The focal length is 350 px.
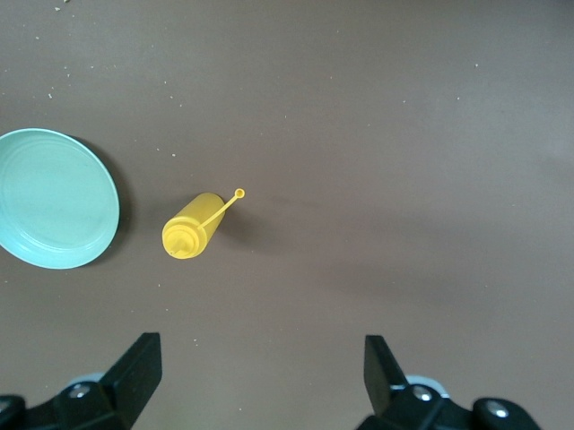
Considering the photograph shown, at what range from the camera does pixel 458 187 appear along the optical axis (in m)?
0.492

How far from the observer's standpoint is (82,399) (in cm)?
10.1

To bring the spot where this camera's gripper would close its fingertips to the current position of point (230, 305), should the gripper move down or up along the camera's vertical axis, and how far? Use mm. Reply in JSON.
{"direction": "down", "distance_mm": 79}

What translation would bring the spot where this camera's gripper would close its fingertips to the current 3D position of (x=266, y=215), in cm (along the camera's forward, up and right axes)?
(34.1, 6.1, -2.2)

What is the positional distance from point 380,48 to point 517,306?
1.451 ft

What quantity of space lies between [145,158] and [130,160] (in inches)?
0.89

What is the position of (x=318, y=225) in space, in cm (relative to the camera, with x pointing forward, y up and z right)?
(50.7, -1.3, 4.3)

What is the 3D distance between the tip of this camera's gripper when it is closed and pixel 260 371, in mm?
455

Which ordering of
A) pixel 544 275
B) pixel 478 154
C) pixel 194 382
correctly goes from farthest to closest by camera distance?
pixel 194 382 > pixel 544 275 > pixel 478 154

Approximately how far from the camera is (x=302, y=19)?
1.439 feet

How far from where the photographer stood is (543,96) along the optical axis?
46.1 centimetres

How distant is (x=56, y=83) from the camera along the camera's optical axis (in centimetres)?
46.0

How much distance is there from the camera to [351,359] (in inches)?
22.26

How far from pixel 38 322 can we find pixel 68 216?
0.197 metres

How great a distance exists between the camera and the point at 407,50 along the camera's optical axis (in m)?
0.448

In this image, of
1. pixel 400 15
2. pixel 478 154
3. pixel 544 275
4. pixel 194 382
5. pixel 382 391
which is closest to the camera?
pixel 382 391

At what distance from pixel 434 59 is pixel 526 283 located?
1.194 ft

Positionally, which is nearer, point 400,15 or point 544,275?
point 400,15

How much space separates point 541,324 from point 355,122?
44.0cm

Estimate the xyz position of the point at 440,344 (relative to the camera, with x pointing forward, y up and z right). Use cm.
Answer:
(55.7, -20.7, 24.4)

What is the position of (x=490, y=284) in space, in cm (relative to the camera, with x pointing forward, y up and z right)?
(52.9, -10.4, 30.9)

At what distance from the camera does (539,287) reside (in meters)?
0.531

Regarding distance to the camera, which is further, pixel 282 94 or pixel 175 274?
pixel 175 274

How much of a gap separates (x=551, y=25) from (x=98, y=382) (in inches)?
23.41

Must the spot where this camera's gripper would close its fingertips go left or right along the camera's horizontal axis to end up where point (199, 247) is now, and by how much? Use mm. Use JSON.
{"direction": "left", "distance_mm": 83}

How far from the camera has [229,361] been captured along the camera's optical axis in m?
0.568

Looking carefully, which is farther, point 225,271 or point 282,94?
point 225,271
